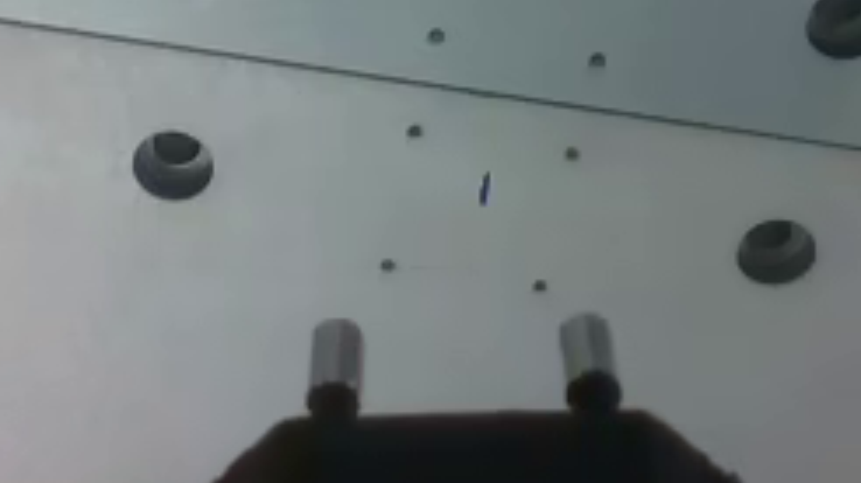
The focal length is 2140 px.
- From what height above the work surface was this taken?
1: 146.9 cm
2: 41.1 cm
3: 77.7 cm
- 2
